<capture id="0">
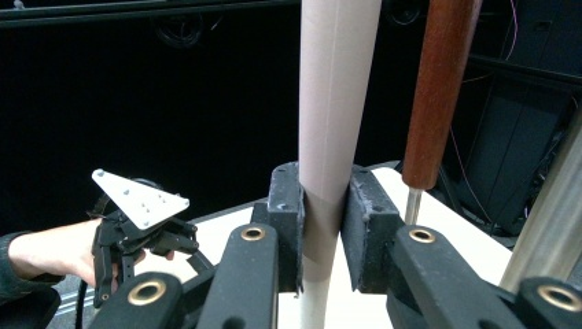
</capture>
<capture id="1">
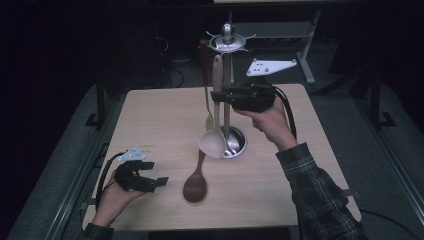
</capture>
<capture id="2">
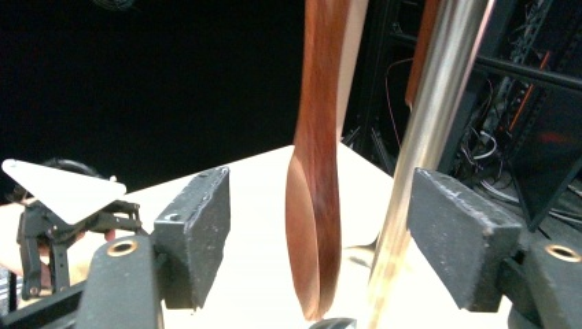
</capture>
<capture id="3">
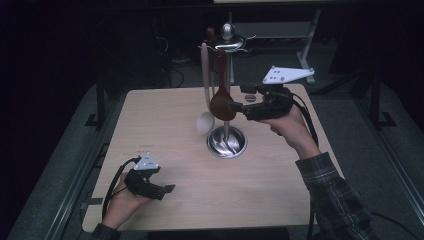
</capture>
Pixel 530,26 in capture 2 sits 137.7 cm from the camera.
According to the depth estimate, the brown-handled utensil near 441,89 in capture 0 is 13.4 cm from the camera.
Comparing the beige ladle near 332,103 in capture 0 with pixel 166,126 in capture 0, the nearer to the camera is the beige ladle near 332,103 in capture 0.
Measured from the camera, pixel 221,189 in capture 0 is 123.6 cm away.
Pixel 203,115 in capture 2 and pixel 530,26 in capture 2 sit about 153.6 cm from each other.
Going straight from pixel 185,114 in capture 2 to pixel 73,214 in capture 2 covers 89.4 cm.
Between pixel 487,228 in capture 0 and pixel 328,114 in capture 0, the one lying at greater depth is pixel 487,228 in capture 0.
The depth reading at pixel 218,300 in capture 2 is 37.1 cm.
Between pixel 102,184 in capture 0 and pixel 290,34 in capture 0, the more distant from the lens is pixel 290,34 in capture 0.
